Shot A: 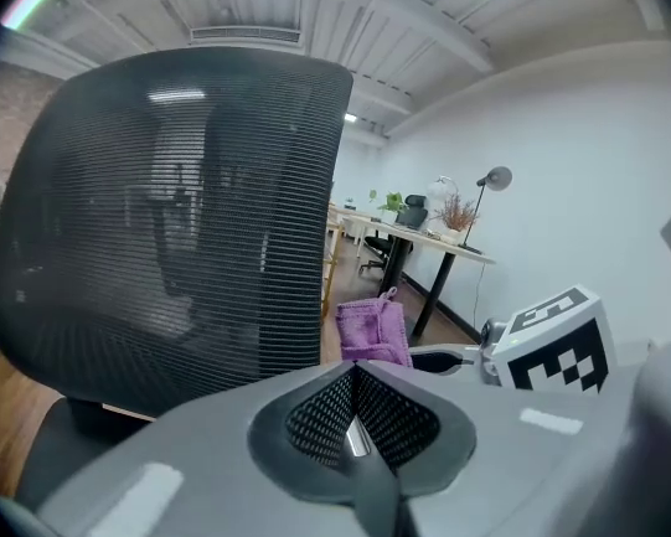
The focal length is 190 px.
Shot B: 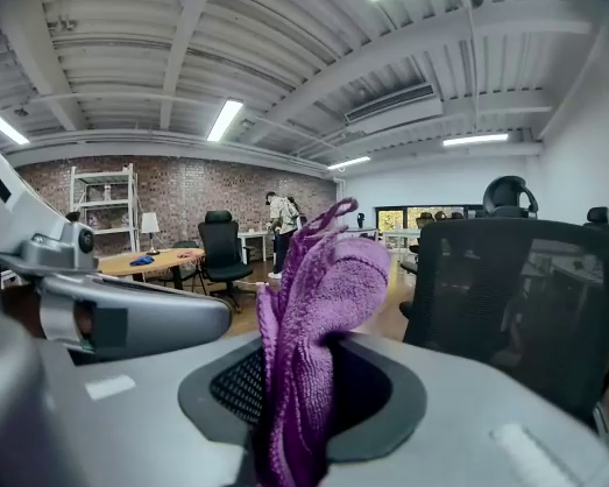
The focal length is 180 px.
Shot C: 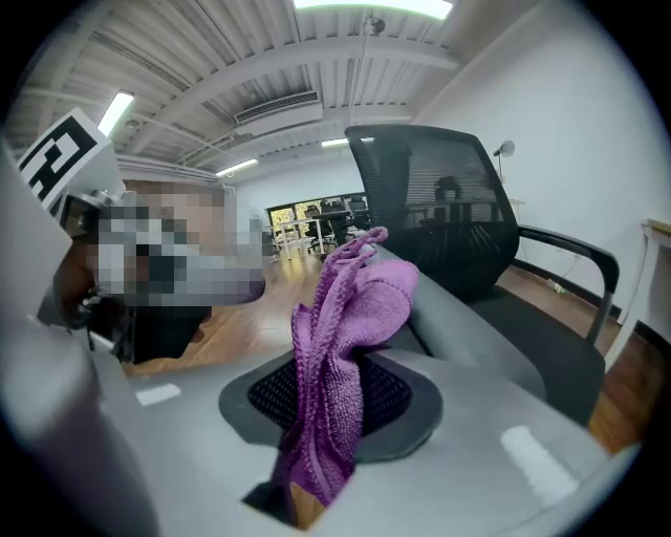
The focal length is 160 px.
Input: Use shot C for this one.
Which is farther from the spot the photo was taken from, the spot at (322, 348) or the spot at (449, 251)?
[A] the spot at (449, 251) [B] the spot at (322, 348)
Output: [A] the spot at (449, 251)
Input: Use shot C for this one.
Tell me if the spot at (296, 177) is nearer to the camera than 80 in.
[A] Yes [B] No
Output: [B] No
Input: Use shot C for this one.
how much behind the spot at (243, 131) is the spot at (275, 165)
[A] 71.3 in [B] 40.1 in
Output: [A] 71.3 in
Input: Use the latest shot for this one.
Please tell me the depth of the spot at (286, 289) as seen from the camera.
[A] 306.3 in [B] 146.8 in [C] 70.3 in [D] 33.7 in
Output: [C] 70.3 in
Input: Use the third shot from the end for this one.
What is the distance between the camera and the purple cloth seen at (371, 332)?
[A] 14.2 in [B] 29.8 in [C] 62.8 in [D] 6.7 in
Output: [D] 6.7 in
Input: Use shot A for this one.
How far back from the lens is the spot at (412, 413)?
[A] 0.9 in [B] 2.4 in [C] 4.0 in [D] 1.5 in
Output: [B] 2.4 in
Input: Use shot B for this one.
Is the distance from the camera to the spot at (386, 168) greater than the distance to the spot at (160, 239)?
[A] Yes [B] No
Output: [A] Yes
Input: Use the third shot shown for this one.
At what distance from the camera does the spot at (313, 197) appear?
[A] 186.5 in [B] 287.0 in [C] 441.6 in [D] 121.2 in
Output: [A] 186.5 in
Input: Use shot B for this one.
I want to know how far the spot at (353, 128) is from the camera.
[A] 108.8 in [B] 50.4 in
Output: [A] 108.8 in
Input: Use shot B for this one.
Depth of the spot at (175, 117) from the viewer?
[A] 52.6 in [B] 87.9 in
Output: [B] 87.9 in
